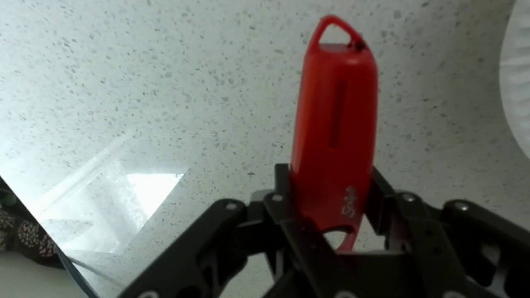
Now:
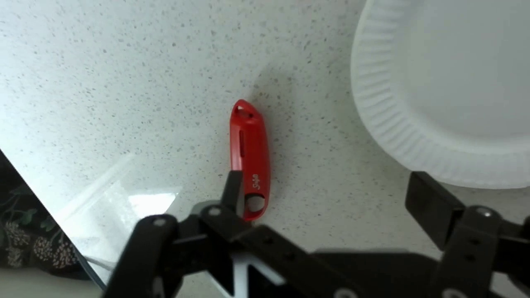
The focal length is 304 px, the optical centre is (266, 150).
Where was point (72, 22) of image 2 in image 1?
out of view
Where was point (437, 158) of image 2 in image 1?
out of view
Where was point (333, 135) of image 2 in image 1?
[436, 127]
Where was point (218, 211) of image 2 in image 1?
on the gripper
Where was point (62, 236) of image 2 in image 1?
hidden
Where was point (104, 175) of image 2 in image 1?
[91, 162]
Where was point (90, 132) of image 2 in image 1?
[70, 103]
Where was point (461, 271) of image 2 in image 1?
on the gripper
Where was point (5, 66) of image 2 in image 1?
out of view
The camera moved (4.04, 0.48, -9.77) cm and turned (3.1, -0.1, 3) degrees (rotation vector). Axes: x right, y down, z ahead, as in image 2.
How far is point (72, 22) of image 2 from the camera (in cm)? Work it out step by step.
Same point in image 1: out of view, so can't triangulate
Estimated depth ~ 28.4 cm
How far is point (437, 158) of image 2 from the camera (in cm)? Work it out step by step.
Same point in image 1: out of view, so can't triangulate
Estimated depth ~ 26.2 cm
